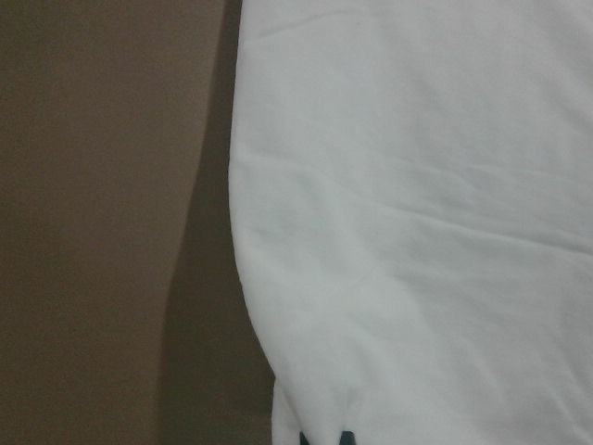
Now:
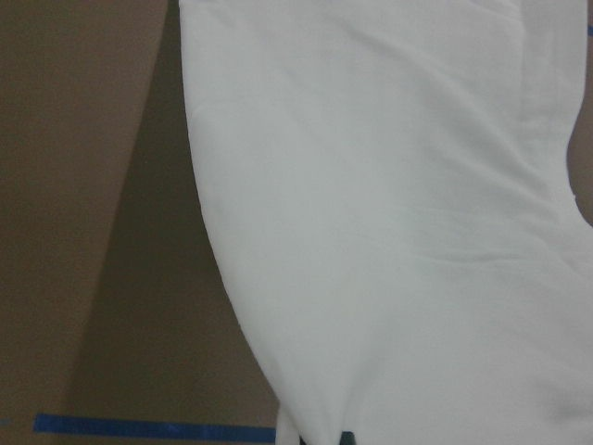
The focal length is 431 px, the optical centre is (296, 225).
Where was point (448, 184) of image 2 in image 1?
out of view
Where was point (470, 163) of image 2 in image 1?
out of view
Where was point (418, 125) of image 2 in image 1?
out of view
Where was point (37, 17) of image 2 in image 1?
out of view
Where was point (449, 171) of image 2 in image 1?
out of view
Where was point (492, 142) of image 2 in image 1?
out of view
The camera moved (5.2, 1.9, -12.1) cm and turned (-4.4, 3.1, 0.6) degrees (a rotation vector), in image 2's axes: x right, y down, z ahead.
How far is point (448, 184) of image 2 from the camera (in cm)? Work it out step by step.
Match in image 1: out of view, so can't triangulate
Depth ≈ 34.4 cm
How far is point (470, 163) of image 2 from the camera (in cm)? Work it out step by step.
Match in image 1: out of view, so can't triangulate
Depth ≈ 34.8 cm
